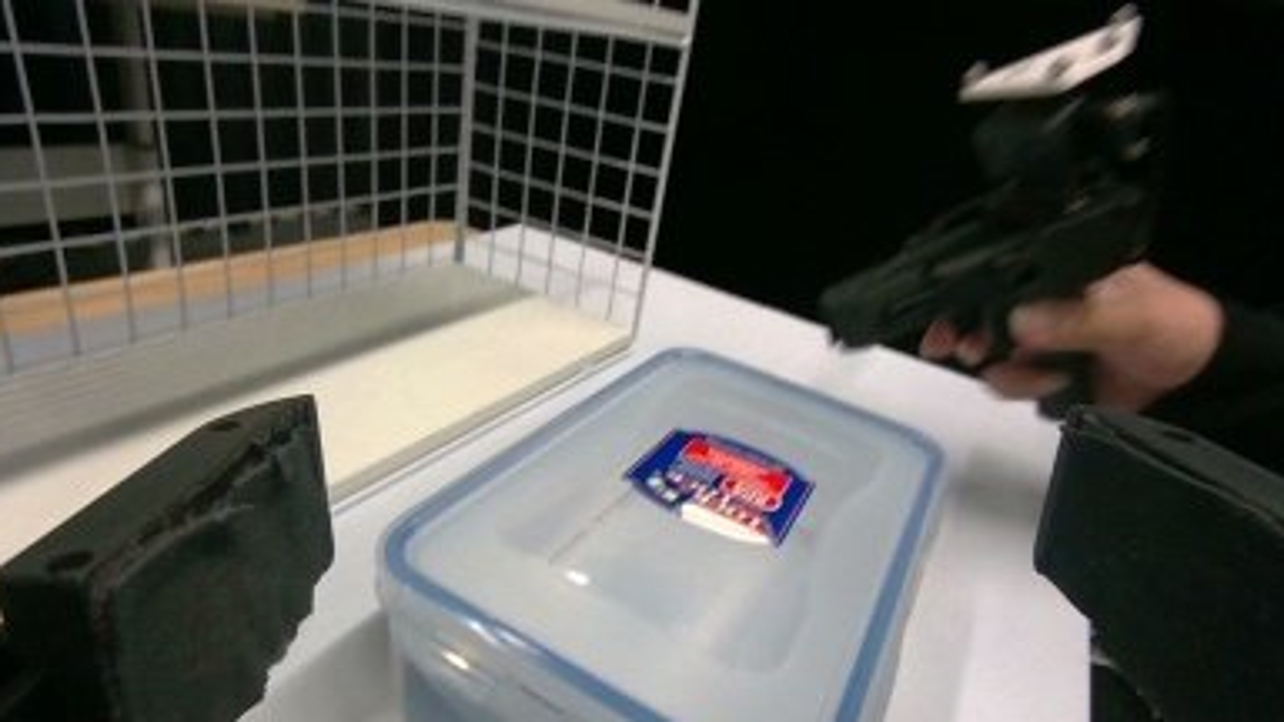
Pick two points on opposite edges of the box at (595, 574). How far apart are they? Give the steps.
Physical size ≈ 14.9 cm
Edge pixels: (379, 574), (917, 574)
Size in the image = 917 − 379 = 538 px
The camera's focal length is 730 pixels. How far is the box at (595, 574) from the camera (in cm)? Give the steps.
Distance = focal length × physical size / size in the image = 730 × 14.9 / 538 = 20.2 cm
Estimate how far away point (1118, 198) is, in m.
0.288
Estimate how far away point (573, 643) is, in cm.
16.6
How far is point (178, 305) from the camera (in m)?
0.407
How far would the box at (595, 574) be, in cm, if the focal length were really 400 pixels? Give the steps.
Distance = focal length × physical size / size in the image = 400 × 14.9 / 538 = 11.1 cm
